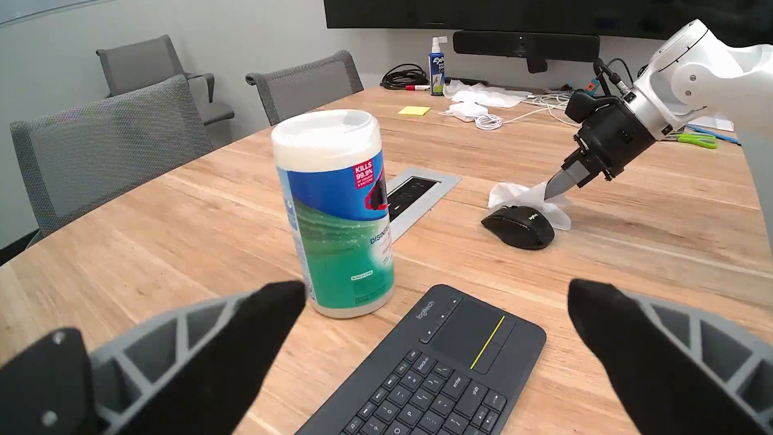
Would you say the black Logitech mouse is wider than 4 centimetres? Return a boolean. True
Using the disinfecting wipe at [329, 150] as the baseline, is the spray bottle farther from the camera or closer to it? farther
In image coordinates, must the disinfecting wipe move up or down to reach the spray bottle? up
Is the black Logitech mouse farther from the camera than the disinfecting wipe? Answer farther if so, closer if not. farther
In screen terms, is the spray bottle up or down from the black Logitech mouse? up
